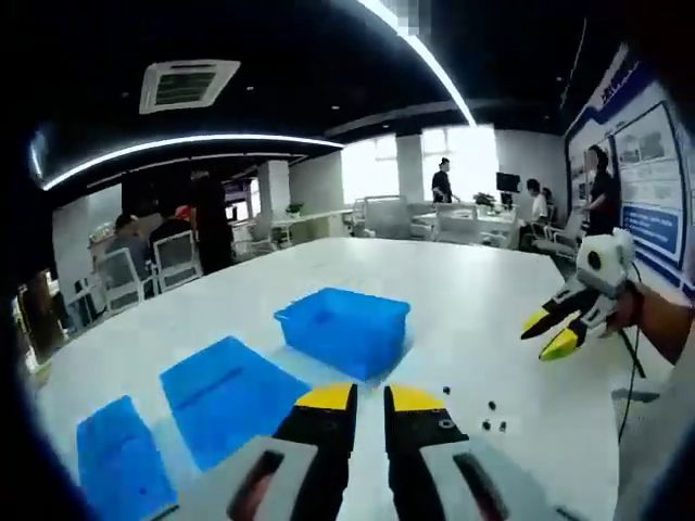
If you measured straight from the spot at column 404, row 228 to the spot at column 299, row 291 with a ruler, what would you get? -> Estimated: 183.4 cm.
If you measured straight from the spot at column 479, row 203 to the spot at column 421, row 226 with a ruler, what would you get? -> Estimated: 135.1 cm.
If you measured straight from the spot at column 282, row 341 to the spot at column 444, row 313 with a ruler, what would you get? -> Estimated: 28.5 cm.
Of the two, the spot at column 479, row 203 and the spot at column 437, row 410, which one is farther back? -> The more distant is the spot at column 479, row 203.
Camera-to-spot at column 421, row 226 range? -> The depth is 214.3 cm.
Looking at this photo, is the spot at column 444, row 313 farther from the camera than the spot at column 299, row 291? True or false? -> false
